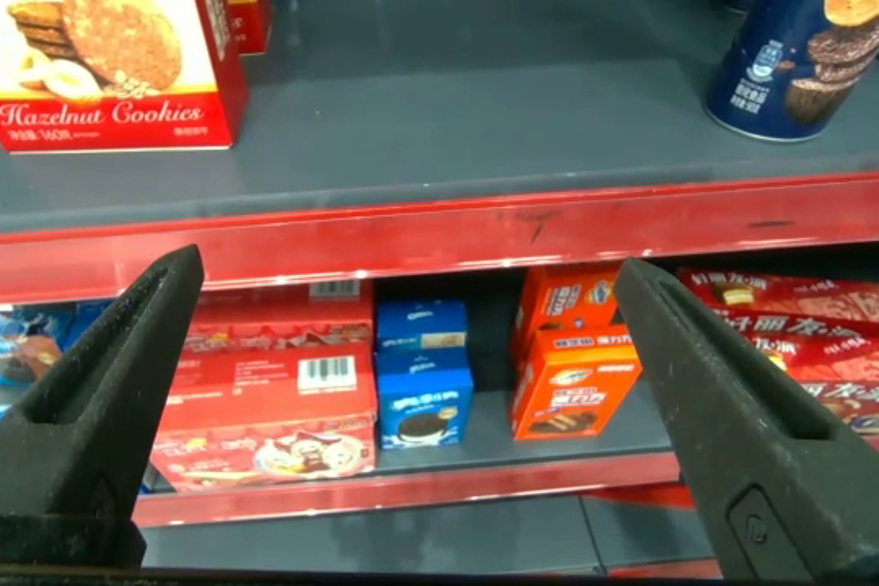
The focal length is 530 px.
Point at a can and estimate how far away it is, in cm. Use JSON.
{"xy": [806, 48], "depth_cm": 28.7}
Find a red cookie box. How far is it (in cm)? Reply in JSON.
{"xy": [271, 412], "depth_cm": 51.3}
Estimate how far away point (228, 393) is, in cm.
52.2
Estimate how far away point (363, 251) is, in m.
0.304
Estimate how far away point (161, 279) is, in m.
0.110
